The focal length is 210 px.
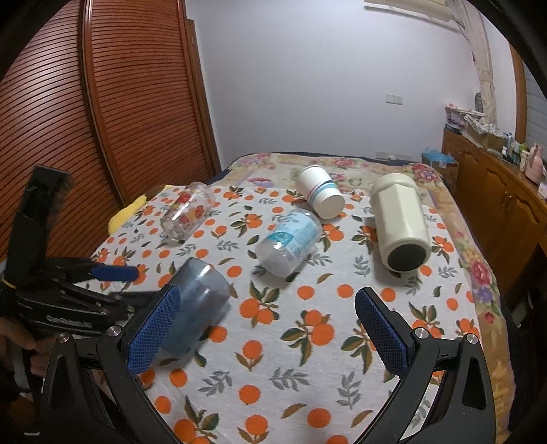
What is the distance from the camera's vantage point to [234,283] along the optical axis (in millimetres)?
268

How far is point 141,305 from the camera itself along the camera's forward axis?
0.137 m

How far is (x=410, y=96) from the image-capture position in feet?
4.577

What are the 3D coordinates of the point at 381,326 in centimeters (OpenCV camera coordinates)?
(5.3, 4.7, 8.1)

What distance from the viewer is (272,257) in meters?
0.250

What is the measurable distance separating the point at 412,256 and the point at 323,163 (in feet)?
3.815

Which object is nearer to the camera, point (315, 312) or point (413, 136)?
point (315, 312)

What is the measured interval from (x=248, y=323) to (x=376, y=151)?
2.212m

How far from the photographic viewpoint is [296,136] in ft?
6.793

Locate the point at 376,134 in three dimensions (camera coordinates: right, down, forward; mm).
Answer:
(1101, -931, 1776)

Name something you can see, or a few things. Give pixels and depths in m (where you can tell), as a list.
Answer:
- cream tumbler (399, 225): 0.222 m
- wooden cabinet (506, 197)

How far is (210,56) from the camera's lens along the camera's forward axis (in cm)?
168.7

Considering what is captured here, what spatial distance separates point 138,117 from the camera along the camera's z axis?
29.89 inches

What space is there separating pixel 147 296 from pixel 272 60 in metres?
2.250

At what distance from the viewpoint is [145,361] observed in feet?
0.213

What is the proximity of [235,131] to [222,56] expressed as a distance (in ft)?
3.030

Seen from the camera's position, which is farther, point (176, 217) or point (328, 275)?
point (176, 217)

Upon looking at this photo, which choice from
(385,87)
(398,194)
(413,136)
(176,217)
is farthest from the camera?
(413,136)
